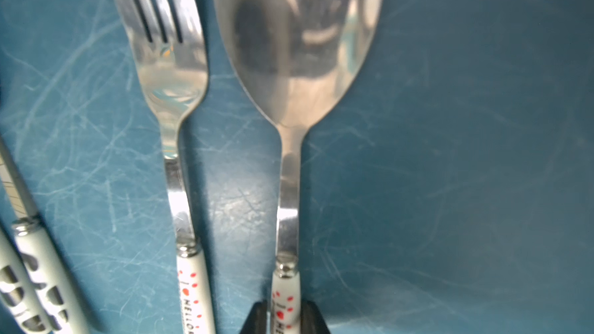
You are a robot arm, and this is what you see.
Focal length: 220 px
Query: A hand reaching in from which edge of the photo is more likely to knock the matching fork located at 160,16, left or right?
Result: left
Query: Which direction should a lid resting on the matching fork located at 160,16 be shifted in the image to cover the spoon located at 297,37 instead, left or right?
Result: right
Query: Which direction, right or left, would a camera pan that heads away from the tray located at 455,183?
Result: left
